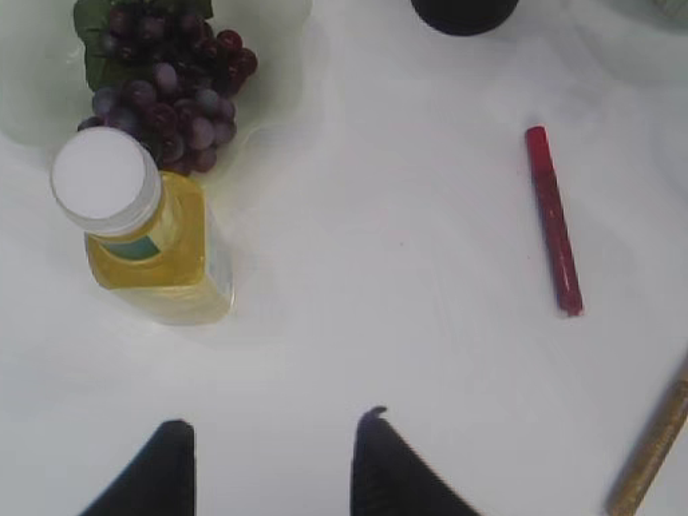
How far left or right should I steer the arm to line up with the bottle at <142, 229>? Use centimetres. 5 cm to the left to line up with the bottle at <142, 229>.
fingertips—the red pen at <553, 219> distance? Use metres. Close to 0.37 m.
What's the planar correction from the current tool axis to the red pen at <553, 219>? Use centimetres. The in-plane displacement from the gripper axis to the red pen at <553, 219> amounts to 19 cm to the right and 4 cm down.
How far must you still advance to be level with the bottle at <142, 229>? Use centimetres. I'd say 16 cm.
